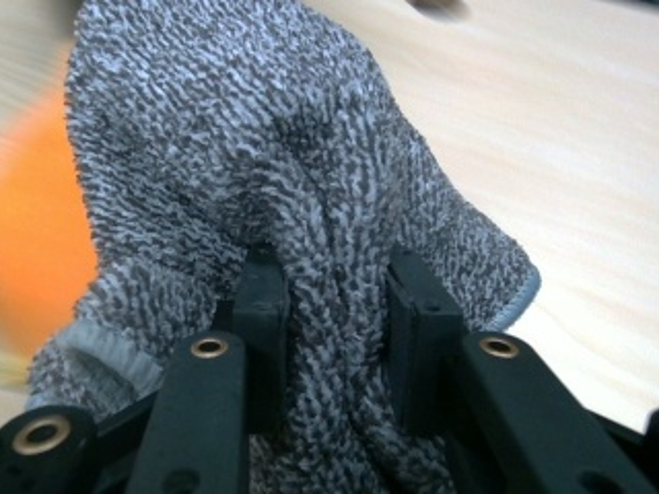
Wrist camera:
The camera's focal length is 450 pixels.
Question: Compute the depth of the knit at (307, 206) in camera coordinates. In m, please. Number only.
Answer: 0.087

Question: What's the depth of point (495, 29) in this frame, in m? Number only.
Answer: 0.377

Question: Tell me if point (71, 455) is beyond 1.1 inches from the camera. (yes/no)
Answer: yes

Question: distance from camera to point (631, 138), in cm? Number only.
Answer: 31.9

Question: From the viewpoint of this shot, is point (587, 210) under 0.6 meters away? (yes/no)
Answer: yes

